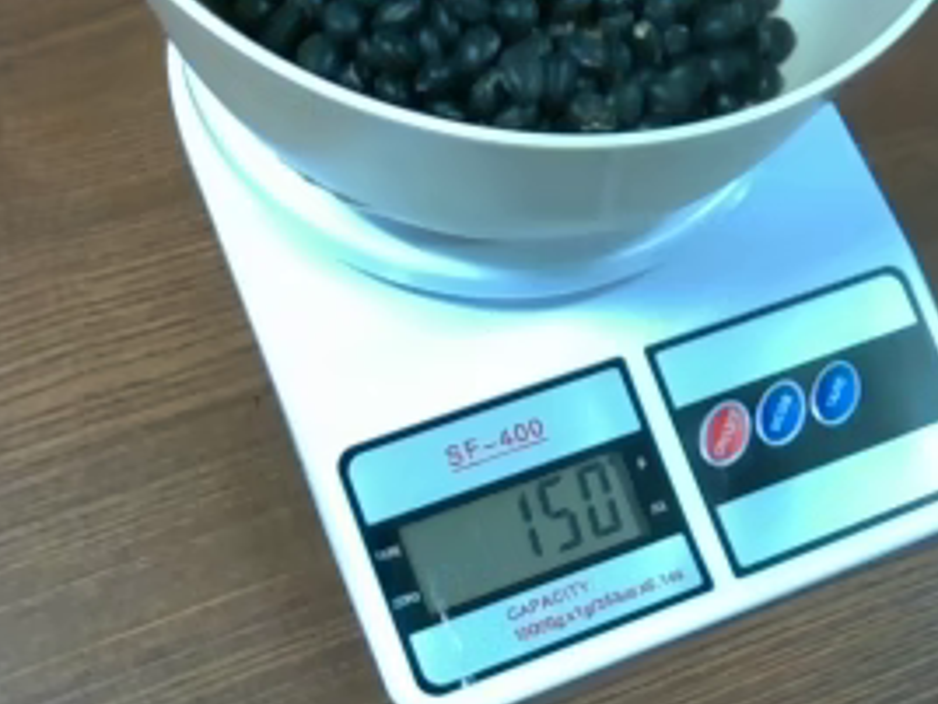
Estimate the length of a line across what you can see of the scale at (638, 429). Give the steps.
Actual span ~ 15.0 cm
Edge pixels: (280, 405), (872, 179)
Apparent span = sqrt((872 - 280)**2 + (405 - 179)**2) = 634 px
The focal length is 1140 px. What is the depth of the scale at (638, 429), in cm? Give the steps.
Depth = focal length * actual span / apparent span = 1140 * 15.0 / 634 = 27.0 cm
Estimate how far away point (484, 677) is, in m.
0.238
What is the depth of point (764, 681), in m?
0.261
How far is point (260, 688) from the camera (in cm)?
24.8
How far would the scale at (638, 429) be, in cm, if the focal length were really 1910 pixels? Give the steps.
Depth = focal length * actual span / apparent span = 1910 * 15.0 / 634 = 45.2 cm
